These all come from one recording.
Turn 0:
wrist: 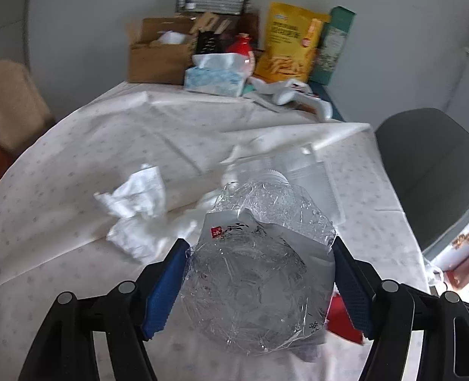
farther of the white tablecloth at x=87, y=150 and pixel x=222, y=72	Pixel x=222, y=72.
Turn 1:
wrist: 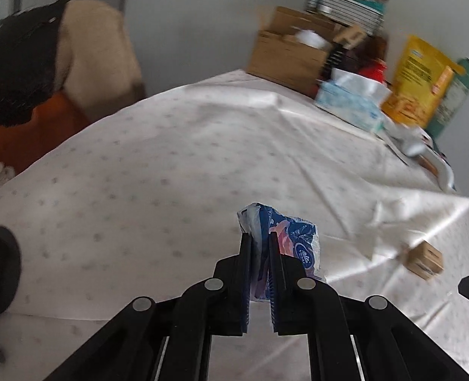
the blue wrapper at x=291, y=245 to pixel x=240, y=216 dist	1.5 inches.
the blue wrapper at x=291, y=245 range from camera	5.4 inches.
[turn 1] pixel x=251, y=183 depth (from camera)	10.0 inches.
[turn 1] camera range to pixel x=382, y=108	23.2 inches.
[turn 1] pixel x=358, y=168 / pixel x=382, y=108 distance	17.3 inches.
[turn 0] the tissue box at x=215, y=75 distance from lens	19.7 inches.
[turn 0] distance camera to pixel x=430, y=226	17.0 inches.
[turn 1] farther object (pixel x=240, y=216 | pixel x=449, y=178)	Pixel x=449, y=178.
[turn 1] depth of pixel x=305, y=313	2.8 inches.
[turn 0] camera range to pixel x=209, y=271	4.2 inches.
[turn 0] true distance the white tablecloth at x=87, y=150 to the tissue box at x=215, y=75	13.2 inches.
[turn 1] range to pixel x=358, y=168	12.7 inches.
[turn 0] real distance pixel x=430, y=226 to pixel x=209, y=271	23.8 inches.
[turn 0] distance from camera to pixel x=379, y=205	13.2 inches.
